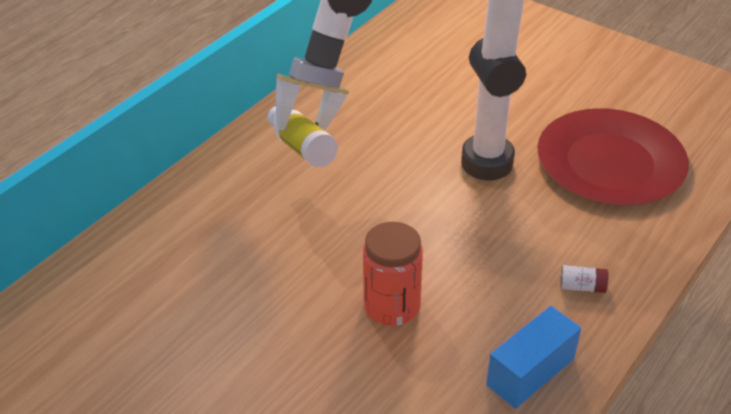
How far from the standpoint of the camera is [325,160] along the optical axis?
1304 millimetres

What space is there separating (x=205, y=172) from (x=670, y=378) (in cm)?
123.1

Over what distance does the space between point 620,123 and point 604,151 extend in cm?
7.1

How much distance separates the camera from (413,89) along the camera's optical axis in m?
1.65

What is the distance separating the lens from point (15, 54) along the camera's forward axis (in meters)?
3.12

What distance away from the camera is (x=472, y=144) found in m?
1.49

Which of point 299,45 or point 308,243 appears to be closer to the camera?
point 308,243

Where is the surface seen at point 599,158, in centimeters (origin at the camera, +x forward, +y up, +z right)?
(151.0, 7.7, 37.1)

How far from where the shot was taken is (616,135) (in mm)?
1550

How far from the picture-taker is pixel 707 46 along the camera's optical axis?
10.205 ft

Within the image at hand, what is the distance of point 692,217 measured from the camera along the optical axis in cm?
141.6

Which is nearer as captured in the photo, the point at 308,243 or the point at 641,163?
the point at 308,243

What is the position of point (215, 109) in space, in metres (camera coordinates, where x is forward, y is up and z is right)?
(1.545, 0.157, -0.243)

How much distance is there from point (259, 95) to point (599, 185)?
0.59 meters

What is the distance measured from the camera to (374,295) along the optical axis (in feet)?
4.05

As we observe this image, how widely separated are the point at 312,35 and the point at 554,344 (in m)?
0.52
